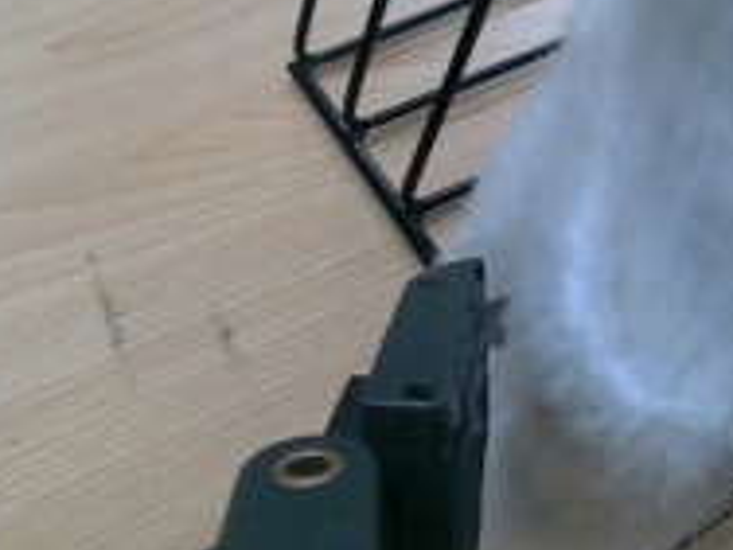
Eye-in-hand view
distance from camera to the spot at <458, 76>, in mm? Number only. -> 179
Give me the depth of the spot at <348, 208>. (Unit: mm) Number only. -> 209
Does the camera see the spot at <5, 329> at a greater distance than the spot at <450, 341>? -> yes
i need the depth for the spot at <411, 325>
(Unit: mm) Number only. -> 89
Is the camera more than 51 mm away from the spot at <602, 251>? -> yes
